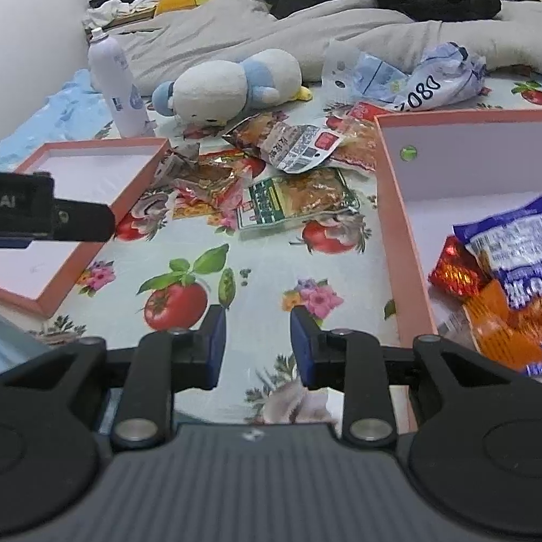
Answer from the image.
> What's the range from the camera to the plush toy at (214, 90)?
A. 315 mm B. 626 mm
B
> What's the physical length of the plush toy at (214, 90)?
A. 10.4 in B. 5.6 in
A
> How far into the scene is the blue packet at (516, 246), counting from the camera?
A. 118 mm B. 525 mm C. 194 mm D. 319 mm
D
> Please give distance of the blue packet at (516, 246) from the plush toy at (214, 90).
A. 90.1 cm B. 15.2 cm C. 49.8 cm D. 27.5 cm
C
